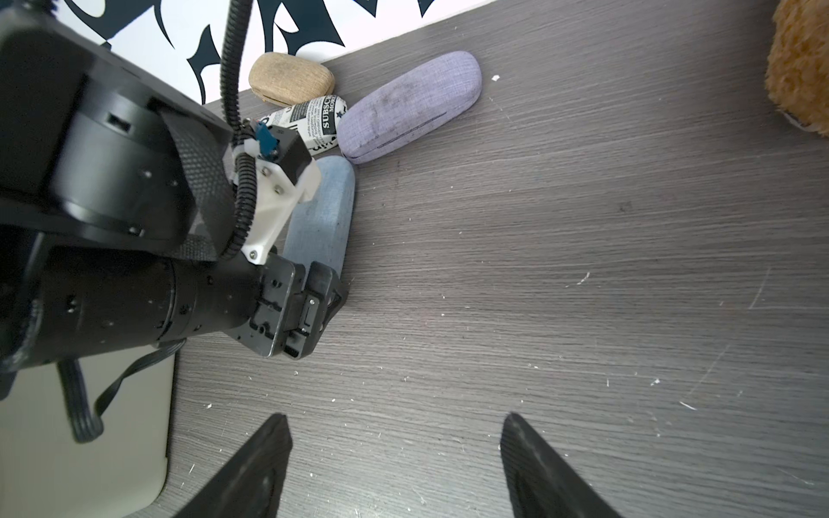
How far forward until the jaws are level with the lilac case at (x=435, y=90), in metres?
Approx. 0.262 metres
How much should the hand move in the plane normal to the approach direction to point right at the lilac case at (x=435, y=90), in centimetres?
Right by 3.3 centimetres, up by 10.1 centimetres
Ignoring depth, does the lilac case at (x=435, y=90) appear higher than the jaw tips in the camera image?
Yes
